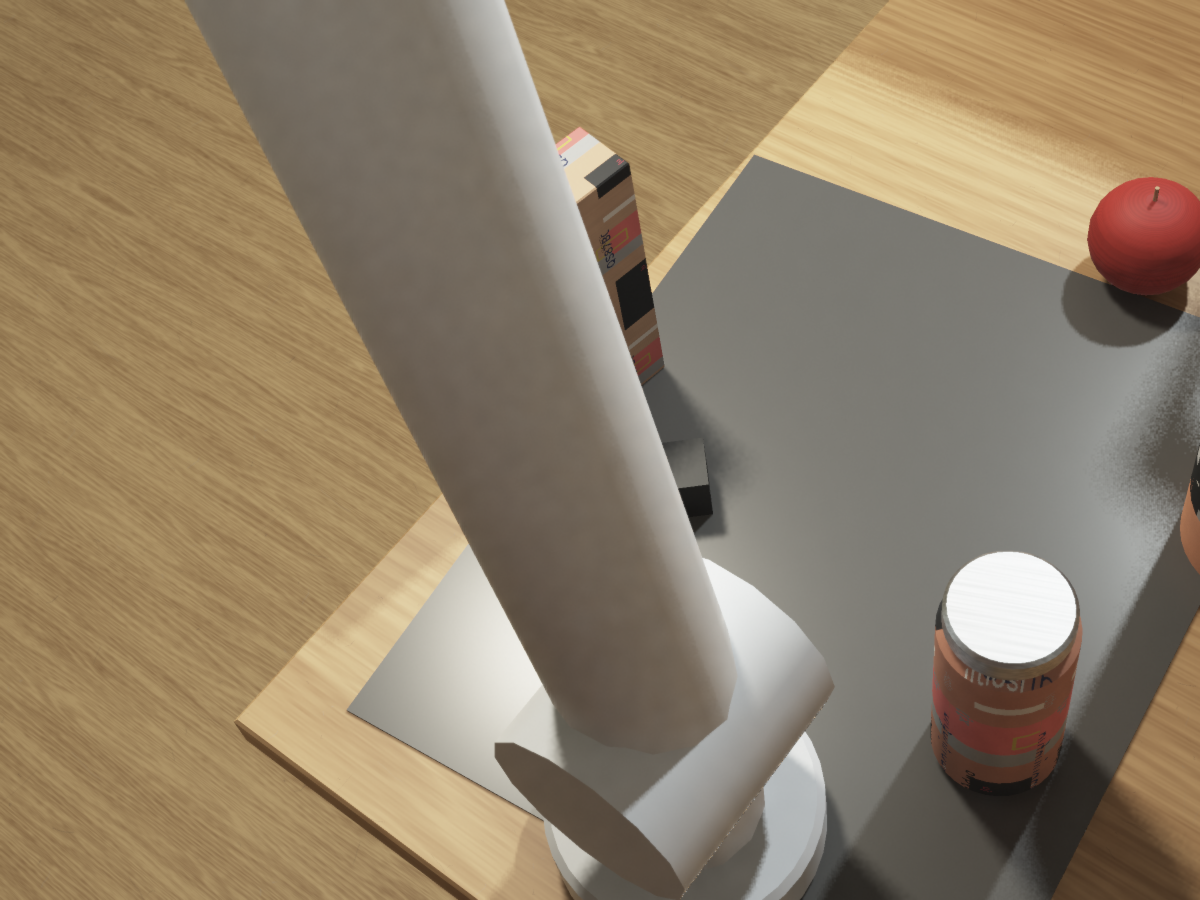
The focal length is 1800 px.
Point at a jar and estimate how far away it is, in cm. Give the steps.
Position in the image: (1003, 671)
Edges: (933, 667), (1074, 679)
Size in pixels = sqrt((1074 - 933)**2 + (679 - 667)**2) = 142 px
Real size ~ 6.3 cm
Depth = focal length * real size / size in pixels = 1800 * 6.3 / 142 = 79.9 cm
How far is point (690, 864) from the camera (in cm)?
77.2
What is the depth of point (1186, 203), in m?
1.019
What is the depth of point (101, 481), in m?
2.030
